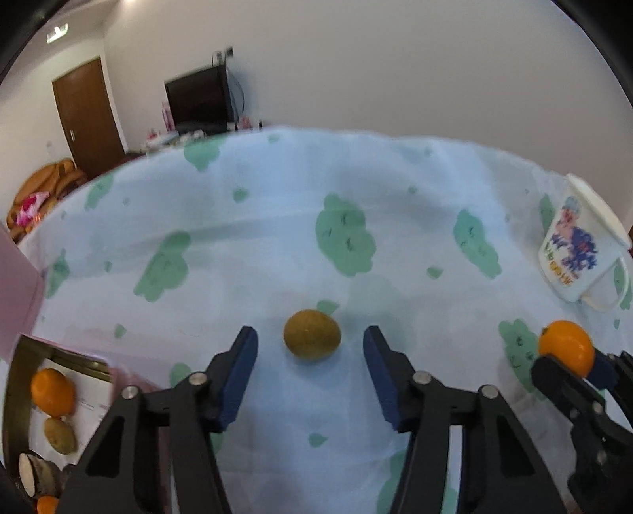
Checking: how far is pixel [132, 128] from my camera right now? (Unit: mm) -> about 2175 mm
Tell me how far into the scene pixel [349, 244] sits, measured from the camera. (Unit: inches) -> about 7.0 in
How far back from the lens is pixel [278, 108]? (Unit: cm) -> about 116.2 cm
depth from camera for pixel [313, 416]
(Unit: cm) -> about 10.4 cm
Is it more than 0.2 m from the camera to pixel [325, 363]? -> no
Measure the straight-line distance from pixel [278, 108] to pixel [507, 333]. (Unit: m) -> about 1.468 m
